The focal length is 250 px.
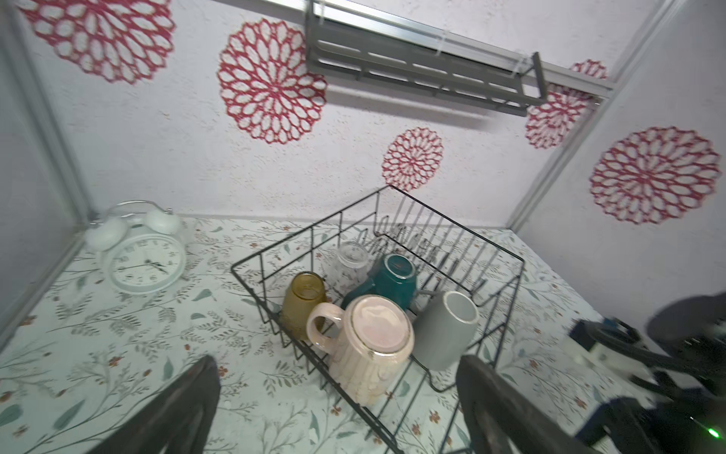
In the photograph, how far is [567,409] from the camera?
1.336 feet

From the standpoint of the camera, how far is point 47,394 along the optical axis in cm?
29.5

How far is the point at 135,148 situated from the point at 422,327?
581mm

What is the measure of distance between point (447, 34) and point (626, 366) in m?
0.515

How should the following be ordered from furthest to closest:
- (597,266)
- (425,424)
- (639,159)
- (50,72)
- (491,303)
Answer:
(597,266) → (639,159) → (491,303) → (50,72) → (425,424)

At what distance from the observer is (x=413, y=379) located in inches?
15.51

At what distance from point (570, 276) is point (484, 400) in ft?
2.987

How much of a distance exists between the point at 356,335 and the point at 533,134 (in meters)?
0.730

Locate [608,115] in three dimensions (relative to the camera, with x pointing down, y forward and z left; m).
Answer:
(-0.264, 0.658, -0.685)

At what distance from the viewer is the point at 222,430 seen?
0.998 ft

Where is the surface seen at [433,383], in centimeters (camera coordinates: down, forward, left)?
(23.2, 39.5, -13.8)

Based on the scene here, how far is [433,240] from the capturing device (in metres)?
0.687

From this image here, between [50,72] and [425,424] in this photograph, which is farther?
[50,72]

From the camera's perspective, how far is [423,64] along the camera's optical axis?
1.430ft

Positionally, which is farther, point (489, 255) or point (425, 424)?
point (489, 255)

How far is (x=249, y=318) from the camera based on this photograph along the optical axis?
1.367 ft

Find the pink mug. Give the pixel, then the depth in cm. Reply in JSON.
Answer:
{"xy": [370, 346], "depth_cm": 27.2}

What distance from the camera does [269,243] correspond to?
0.554 meters
